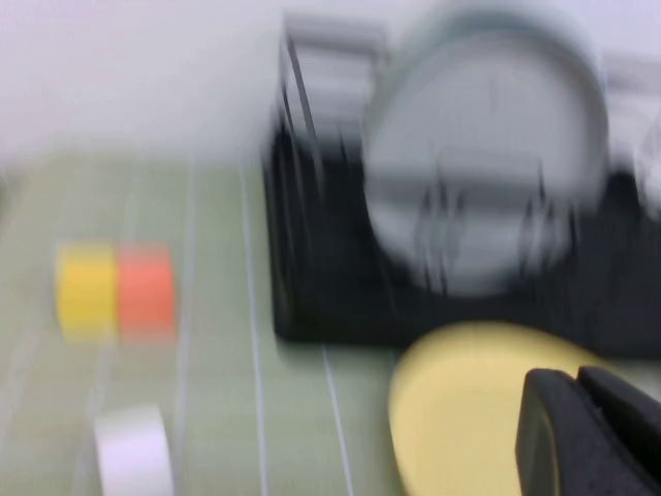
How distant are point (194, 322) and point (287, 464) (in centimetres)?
14.6

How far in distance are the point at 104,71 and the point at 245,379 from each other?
0.391 meters

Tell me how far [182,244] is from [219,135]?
0.619 feet

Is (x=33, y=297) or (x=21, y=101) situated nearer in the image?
(x=33, y=297)

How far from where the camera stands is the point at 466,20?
0.477 m

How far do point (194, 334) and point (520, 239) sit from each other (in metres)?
0.293

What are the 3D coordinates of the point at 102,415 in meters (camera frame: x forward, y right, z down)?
(0.397, -0.142, 0.101)

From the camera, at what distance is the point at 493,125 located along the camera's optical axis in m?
0.514

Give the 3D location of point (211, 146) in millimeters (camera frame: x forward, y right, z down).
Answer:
(717, -133, -127)

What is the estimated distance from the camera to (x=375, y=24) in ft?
2.203

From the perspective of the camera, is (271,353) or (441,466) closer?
(441,466)

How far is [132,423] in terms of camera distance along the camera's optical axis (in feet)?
1.176

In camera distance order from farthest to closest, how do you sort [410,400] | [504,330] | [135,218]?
[135,218] → [504,330] → [410,400]

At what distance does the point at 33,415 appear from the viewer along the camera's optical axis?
39.0 centimetres

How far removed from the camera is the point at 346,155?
744 mm

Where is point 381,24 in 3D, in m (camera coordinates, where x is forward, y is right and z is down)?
(0.672, 0.058, -0.249)

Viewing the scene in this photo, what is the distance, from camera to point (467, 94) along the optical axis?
499 millimetres

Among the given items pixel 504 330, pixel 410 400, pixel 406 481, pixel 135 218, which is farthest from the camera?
pixel 135 218

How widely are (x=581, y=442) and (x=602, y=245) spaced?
620mm

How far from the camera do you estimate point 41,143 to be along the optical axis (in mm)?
680

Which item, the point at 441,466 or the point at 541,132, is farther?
the point at 541,132

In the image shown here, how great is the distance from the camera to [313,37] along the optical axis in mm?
670

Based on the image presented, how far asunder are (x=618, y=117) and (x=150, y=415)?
665mm
